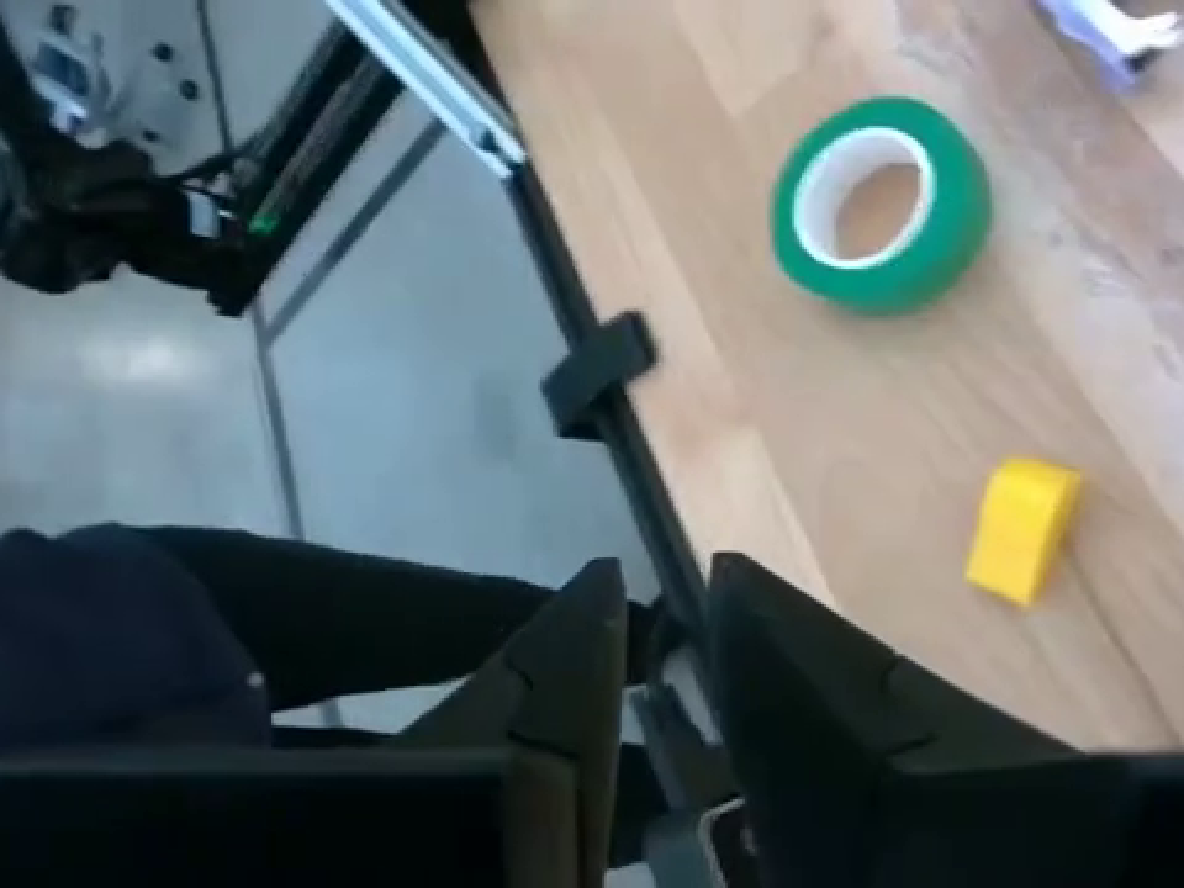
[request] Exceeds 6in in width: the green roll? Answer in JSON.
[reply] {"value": false}
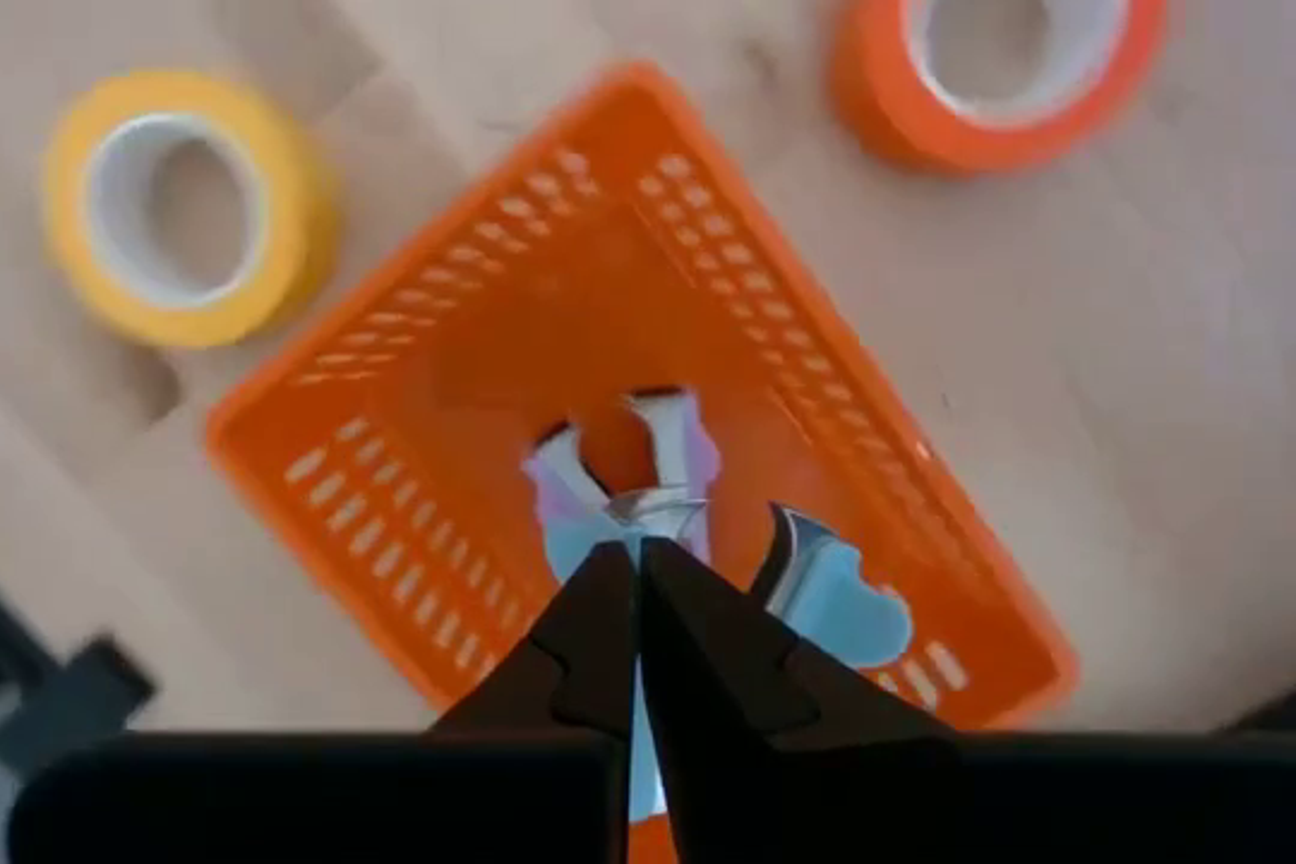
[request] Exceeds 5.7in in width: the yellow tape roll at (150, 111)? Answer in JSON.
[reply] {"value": false}
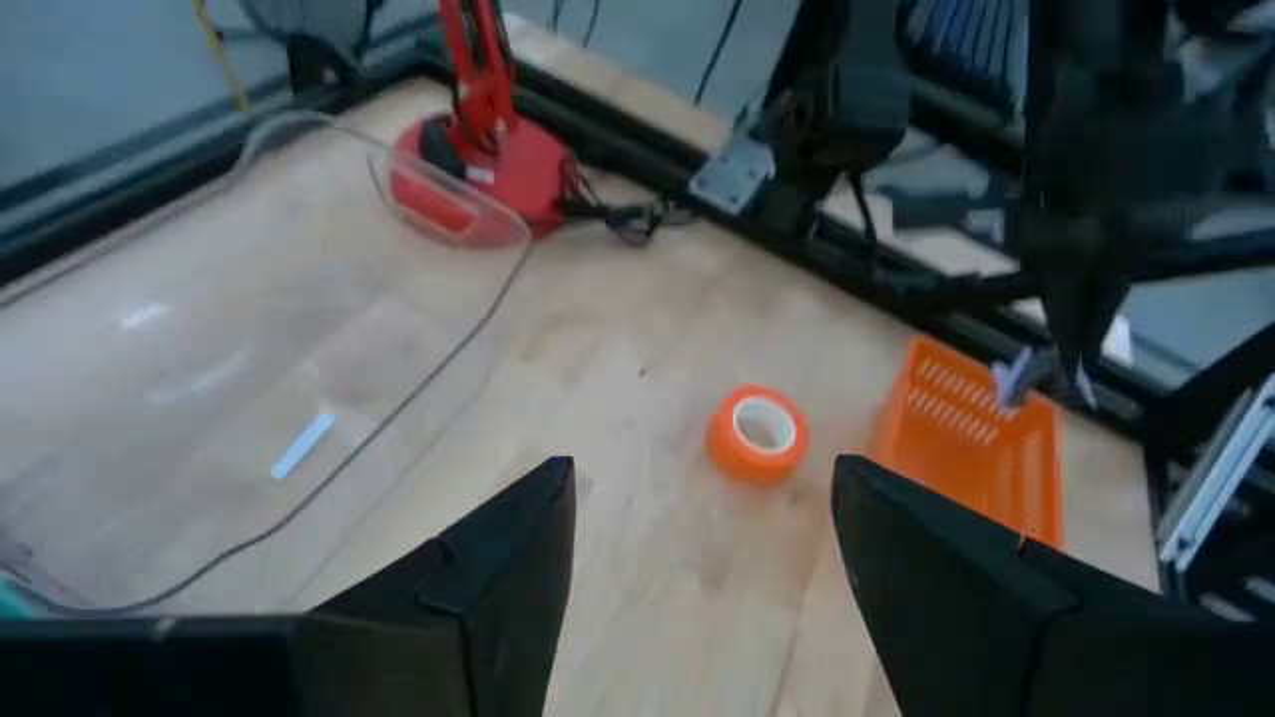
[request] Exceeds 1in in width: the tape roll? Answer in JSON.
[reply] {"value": true}
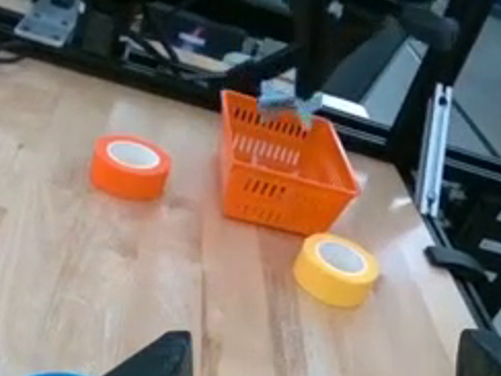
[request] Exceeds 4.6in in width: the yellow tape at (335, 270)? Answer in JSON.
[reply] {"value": false}
